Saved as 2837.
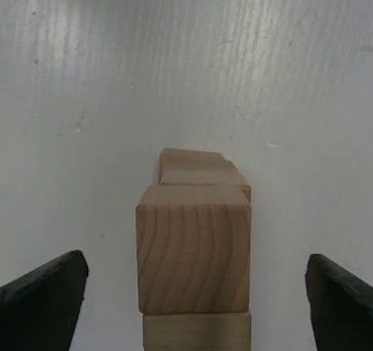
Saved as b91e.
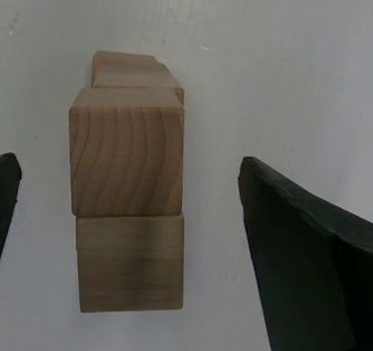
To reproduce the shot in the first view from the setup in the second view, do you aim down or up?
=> up
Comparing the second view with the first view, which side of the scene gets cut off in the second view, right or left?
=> left
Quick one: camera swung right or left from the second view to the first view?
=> left
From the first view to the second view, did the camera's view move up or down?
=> down
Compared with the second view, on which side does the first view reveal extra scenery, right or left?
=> left
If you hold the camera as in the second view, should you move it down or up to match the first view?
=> up
